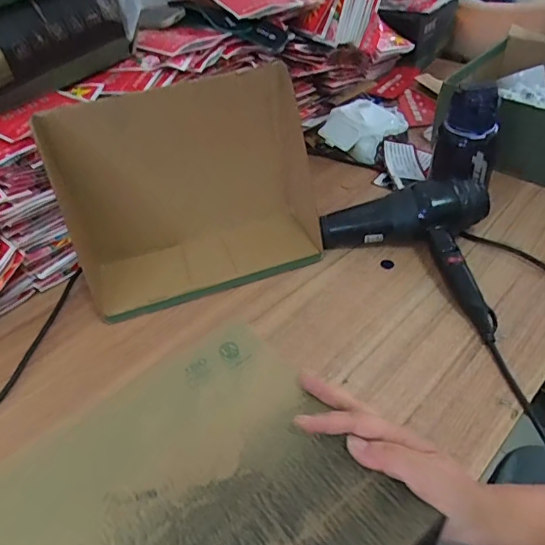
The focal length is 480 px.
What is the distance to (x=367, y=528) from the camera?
0.323m

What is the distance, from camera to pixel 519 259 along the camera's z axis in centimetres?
66.7

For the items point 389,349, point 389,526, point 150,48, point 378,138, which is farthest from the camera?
point 378,138

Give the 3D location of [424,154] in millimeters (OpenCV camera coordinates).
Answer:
(287, -223, 894)

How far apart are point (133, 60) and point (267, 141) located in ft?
0.835

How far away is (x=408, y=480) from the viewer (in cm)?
33.7

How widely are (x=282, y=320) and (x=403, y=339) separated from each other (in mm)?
157

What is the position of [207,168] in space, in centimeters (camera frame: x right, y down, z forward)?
(-9.3, -14.9, 67.8)

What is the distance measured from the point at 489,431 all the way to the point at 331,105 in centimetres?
69.4

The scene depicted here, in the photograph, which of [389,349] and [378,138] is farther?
[378,138]

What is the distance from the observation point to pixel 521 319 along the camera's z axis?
60.3 centimetres

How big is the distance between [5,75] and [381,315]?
57.4 cm

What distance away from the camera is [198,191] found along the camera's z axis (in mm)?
689

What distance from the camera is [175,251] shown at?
72.0 cm

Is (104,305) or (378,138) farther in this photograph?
(378,138)

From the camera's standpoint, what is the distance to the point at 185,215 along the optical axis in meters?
0.699

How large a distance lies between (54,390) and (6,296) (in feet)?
0.605

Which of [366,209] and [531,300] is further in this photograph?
[366,209]

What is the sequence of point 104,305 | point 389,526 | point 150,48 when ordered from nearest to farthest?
point 389,526 < point 104,305 < point 150,48

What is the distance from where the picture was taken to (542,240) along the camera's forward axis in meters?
0.753

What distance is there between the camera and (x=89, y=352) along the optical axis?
609 millimetres

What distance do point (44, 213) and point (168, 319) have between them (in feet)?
0.763

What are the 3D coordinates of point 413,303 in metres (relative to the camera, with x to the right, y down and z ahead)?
(0.187, 0.041, 0.632)
